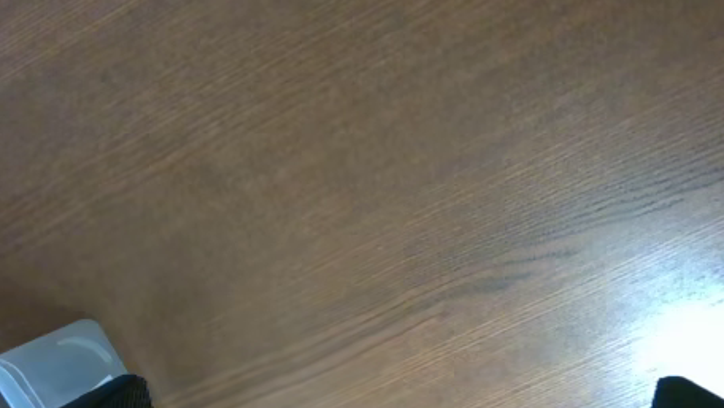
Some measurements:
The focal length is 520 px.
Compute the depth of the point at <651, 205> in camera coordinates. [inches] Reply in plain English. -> Seen from the camera, the point at <651, 205> lies at a depth of 12.8 in.
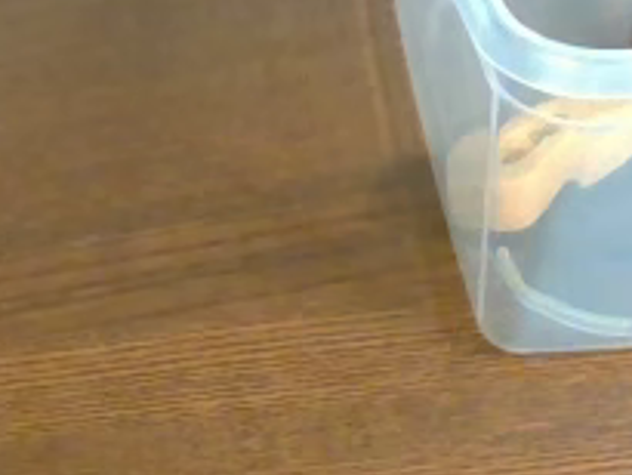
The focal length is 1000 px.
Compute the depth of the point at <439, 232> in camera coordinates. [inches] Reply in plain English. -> Seen from the camera, the point at <439, 232> lies at a depth of 11.1 in.
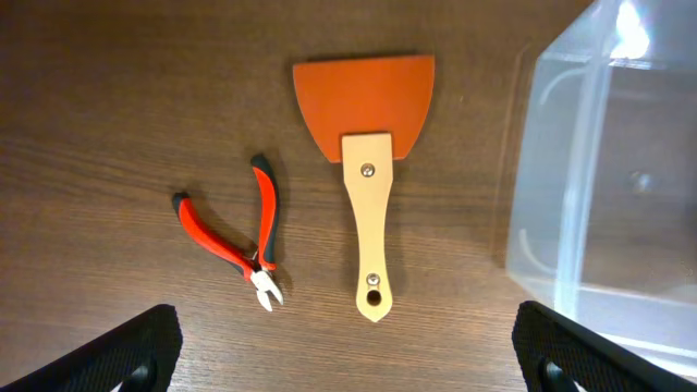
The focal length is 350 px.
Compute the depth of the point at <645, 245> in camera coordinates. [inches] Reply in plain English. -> Seen from the camera, the point at <645, 245> lies at a depth of 9.7 in.
